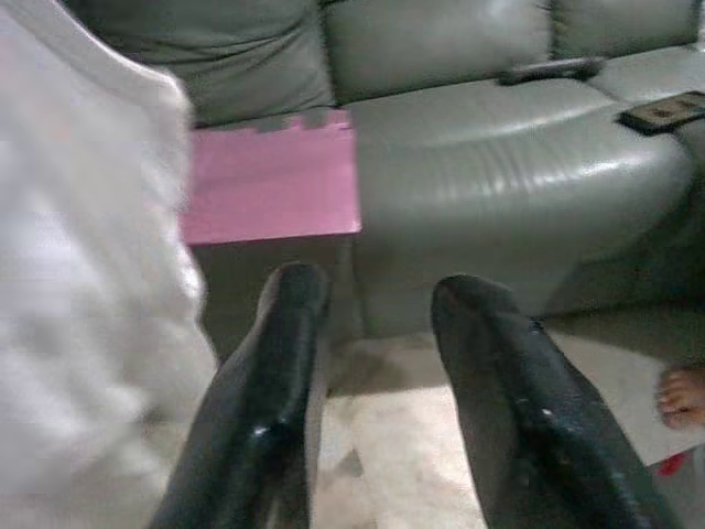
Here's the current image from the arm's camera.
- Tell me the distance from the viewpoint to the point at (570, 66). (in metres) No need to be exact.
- 0.95 metres.
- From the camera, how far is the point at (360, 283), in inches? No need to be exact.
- 32 inches from the camera.
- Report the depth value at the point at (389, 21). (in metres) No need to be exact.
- Maybe 0.97 metres.
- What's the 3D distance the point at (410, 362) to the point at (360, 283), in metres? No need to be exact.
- The distance is about 0.28 metres.
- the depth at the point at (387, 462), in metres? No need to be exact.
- Maybe 0.84 metres.
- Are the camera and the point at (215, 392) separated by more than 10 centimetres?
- No
